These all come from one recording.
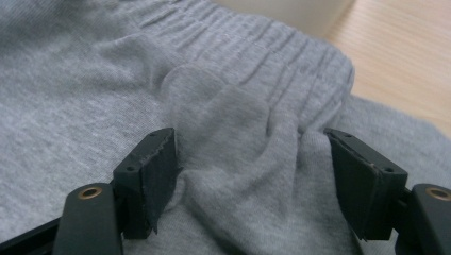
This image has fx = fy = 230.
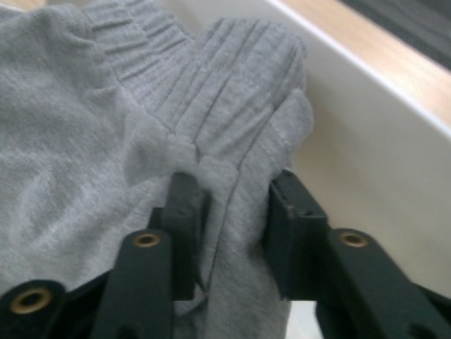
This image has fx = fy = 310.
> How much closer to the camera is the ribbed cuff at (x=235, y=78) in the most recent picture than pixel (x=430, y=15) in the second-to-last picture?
12.6 centimeters
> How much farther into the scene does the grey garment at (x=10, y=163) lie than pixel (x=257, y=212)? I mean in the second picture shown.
4.4 centimeters
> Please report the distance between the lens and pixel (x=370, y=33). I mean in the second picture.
29.0 centimeters
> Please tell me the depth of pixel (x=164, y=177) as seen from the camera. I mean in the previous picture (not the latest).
8.5 centimeters
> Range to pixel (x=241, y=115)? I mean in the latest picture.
9.1 centimeters
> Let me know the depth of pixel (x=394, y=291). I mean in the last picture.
5.7 centimeters
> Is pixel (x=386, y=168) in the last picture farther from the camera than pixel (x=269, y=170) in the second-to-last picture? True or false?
True
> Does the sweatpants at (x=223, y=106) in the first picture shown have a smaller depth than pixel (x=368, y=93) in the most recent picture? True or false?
True
